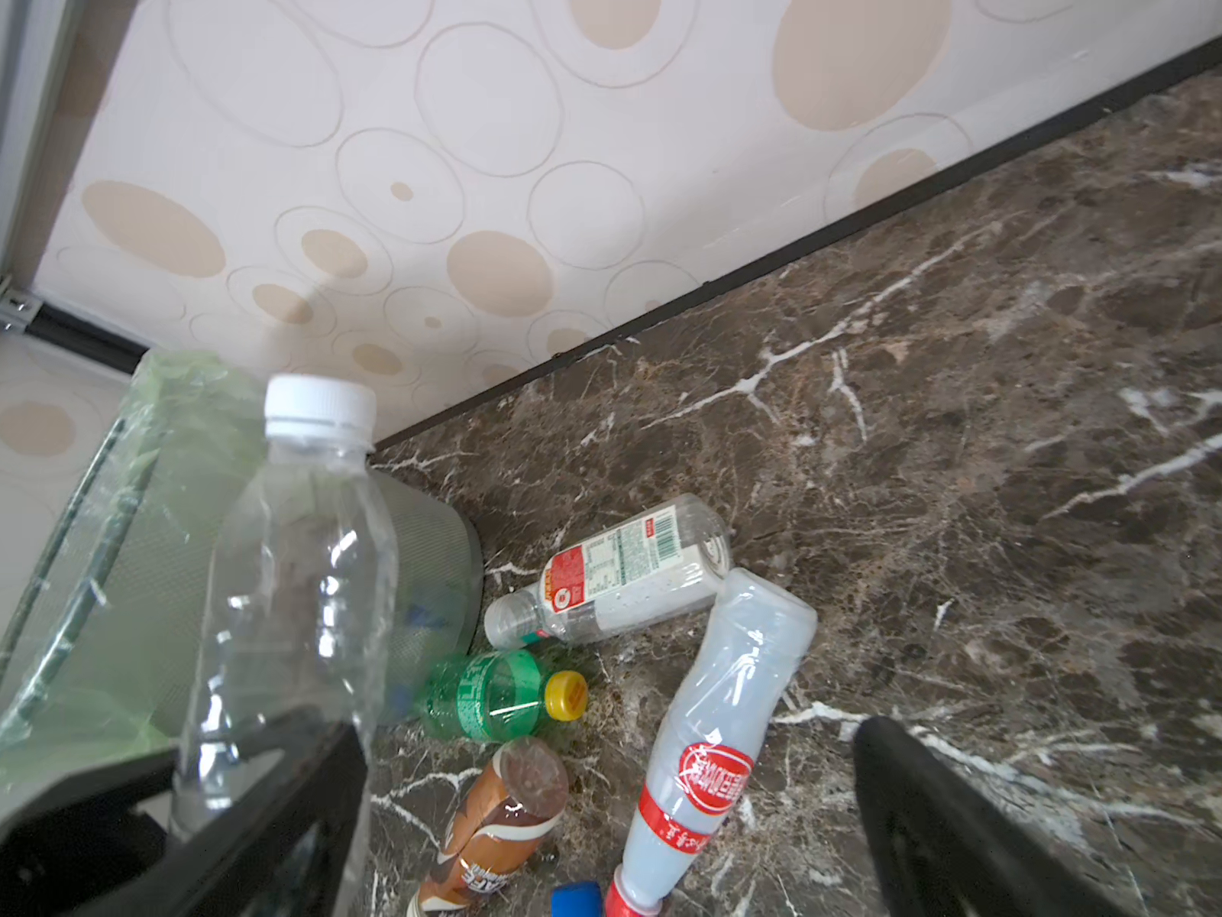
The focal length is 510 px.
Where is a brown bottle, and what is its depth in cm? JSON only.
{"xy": [514, 804], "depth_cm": 32.5}
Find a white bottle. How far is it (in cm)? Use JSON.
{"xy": [764, 622], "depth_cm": 27.2}
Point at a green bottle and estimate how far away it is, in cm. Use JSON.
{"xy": [489, 695], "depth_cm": 37.5}
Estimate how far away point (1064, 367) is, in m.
0.280
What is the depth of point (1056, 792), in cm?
22.7
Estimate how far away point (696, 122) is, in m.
0.379
